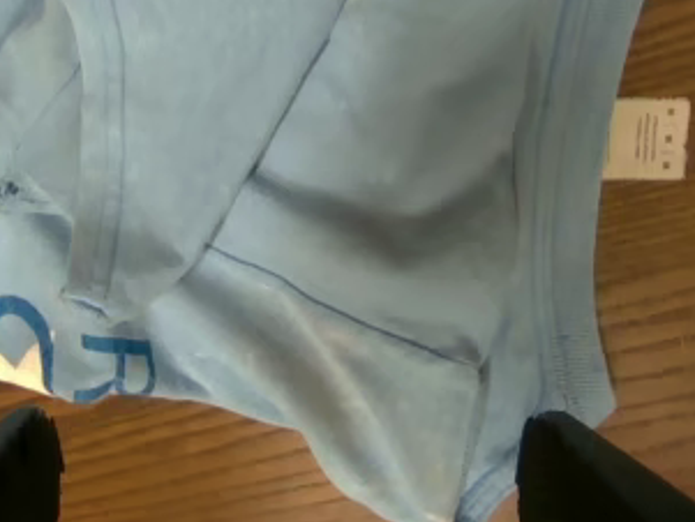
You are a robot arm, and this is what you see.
Would the small white label seen at (x=649, y=121) be narrow enough to fit between fingers spread 5 cm apart?
1. No
2. Yes
=> 2
Please say whether the small white label seen at (x=649, y=121) appears left or right of the cloth seen at (x=132, y=123) in the photo.
1. left
2. right
=> 2
